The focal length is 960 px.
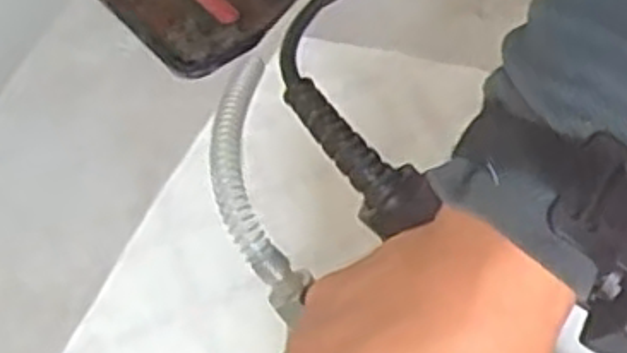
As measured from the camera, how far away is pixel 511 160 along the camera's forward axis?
293mm

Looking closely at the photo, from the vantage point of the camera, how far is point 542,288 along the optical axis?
29.4cm

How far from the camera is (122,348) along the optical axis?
1.666 feet

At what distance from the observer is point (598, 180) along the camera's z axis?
286 millimetres

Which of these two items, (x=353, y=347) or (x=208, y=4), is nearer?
(x=353, y=347)

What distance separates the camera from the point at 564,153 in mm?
287

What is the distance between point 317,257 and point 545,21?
261 millimetres

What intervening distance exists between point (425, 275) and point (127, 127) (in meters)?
0.345

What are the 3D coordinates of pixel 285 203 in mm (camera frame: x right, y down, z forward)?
(-16, 15, 560)

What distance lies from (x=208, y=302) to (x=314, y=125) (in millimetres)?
161

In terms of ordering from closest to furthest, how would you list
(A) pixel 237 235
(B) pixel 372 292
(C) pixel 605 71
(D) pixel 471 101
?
1. (C) pixel 605 71
2. (B) pixel 372 292
3. (A) pixel 237 235
4. (D) pixel 471 101

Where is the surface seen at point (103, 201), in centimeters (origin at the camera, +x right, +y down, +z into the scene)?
(-11.9, 1.4, 57.5)

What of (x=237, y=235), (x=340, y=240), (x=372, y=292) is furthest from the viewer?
(x=340, y=240)

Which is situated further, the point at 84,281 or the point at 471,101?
the point at 471,101

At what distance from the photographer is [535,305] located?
29.4 cm

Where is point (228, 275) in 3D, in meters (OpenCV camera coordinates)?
(-0.044, 0.052, 0.523)

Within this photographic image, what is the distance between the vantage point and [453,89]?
602mm

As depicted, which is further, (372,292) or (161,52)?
(161,52)

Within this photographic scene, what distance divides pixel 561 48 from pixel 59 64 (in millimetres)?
446

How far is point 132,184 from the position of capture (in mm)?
583

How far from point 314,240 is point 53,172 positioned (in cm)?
16.7

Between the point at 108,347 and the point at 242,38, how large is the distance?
236 mm

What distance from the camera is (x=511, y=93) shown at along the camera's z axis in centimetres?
30.3
